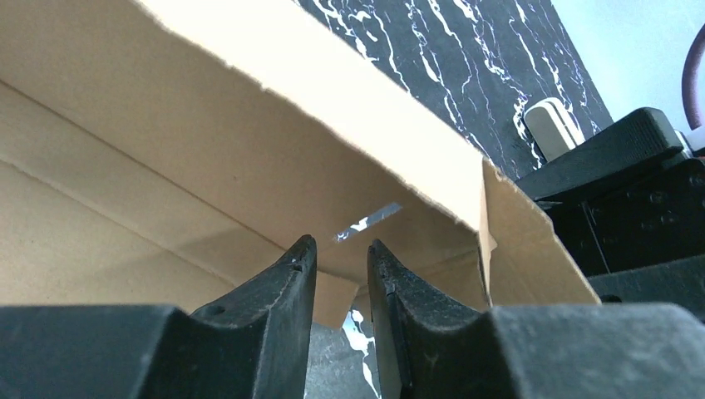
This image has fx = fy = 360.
To be level with the cardboard at (226, 139), the gripper must still advance 0.020 m.
In this image, the cardboard at (226, 139) sits on the gripper's left.
